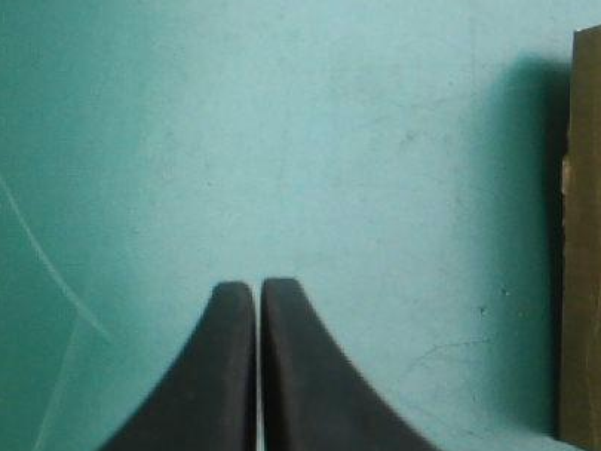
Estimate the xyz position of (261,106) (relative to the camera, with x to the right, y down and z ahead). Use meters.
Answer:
(-0.017, -0.052, 0.315)

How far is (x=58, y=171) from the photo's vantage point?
288 mm

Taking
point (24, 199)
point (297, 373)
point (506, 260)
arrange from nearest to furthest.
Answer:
point (297, 373) → point (24, 199) → point (506, 260)

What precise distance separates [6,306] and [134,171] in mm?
71

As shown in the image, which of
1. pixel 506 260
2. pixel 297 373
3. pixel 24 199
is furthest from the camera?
pixel 506 260

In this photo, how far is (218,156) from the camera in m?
0.308

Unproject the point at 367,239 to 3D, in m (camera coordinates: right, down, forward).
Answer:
(0.029, 0.006, 0.324)

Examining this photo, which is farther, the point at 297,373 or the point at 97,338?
the point at 97,338

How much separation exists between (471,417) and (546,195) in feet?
0.349

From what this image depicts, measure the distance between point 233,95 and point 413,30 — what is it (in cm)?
9.3

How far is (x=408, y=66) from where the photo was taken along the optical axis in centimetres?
33.8

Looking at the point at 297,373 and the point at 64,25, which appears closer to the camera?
the point at 297,373

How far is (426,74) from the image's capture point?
34.0cm

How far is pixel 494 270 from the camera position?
0.340m

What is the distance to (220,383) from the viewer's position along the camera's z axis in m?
0.087

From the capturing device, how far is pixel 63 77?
291mm

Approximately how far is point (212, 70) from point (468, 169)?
125mm

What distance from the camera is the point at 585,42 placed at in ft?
1.065

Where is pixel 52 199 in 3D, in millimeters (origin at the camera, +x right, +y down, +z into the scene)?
(-98, -10, 286)

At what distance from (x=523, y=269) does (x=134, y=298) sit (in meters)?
0.174

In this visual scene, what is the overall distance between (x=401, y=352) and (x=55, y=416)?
0.142m

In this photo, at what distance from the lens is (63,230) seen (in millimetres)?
287
